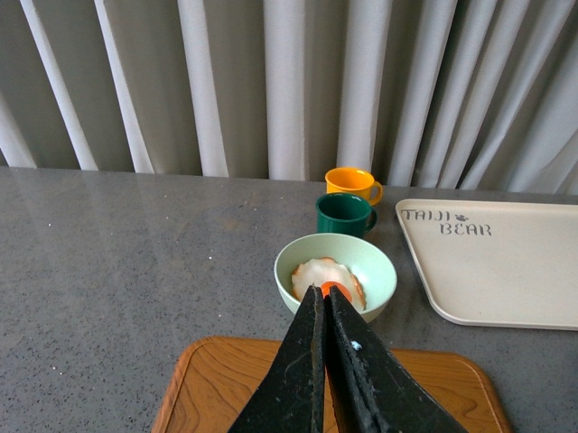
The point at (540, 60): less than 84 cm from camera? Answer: Yep
